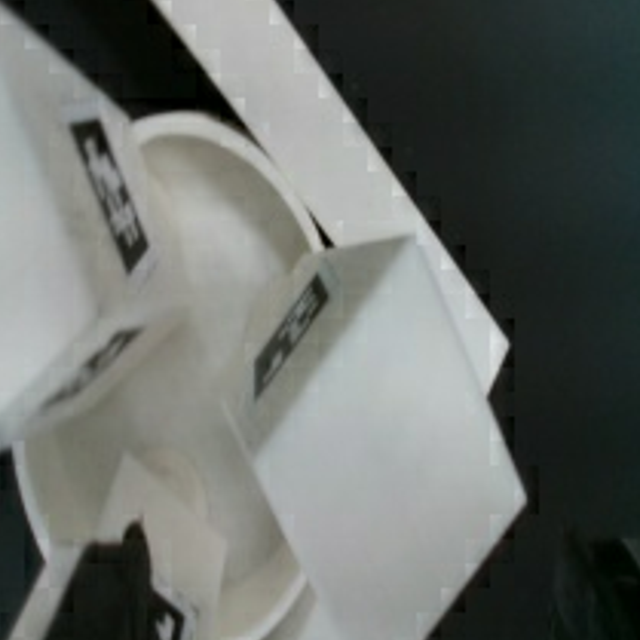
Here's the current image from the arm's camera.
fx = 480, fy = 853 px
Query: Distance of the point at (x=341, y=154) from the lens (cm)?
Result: around 14.0 cm
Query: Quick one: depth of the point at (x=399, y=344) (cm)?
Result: around 8.2 cm
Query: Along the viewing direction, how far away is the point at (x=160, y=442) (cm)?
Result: around 17.1 cm
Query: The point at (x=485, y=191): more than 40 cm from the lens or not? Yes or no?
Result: no
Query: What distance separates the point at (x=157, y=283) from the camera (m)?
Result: around 0.123 m
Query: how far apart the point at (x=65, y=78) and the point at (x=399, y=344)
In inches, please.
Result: around 3.1 in
